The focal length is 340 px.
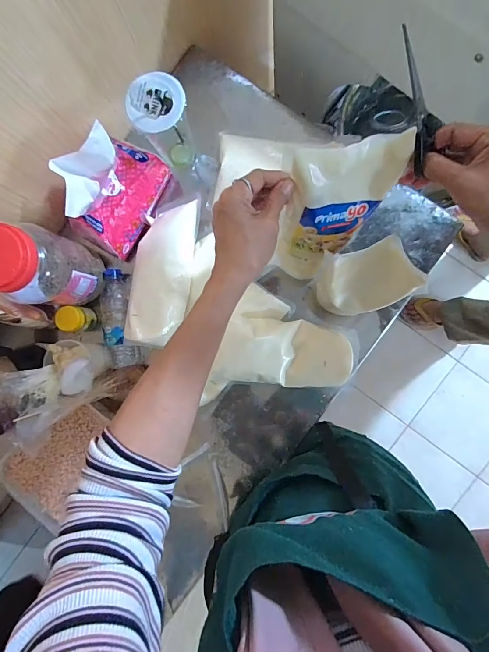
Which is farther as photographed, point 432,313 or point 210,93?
point 432,313

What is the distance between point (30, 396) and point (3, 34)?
1.567 feet

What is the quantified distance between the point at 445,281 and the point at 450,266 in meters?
0.067

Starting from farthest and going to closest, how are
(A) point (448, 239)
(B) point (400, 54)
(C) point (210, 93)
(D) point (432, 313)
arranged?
(D) point (432, 313) > (C) point (210, 93) > (A) point (448, 239) > (B) point (400, 54)

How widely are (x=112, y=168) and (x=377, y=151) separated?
15.99 inches

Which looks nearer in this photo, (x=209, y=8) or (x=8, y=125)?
(x=8, y=125)

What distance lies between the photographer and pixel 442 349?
1.262m

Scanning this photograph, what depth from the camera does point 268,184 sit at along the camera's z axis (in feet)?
1.116

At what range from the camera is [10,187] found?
0.516 metres

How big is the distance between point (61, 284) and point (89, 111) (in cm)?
27.8

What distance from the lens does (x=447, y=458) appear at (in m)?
1.261

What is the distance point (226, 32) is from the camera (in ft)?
2.987

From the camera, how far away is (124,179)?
1.871 feet

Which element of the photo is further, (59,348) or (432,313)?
(432,313)

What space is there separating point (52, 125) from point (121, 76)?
142 mm

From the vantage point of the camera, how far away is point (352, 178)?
13.83 inches

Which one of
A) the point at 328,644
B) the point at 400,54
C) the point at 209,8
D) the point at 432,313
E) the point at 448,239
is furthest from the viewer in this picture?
the point at 432,313

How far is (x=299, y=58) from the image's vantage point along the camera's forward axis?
638mm

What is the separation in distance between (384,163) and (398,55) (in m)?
0.317

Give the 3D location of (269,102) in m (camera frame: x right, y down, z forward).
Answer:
(0.046, -0.417, 0.638)

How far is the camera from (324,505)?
1.316ft

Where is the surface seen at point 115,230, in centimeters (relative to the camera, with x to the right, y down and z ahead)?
(-22.8, -16.8, 60.2)

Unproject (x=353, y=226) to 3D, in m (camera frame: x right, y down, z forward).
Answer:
(0.129, -0.118, 0.406)
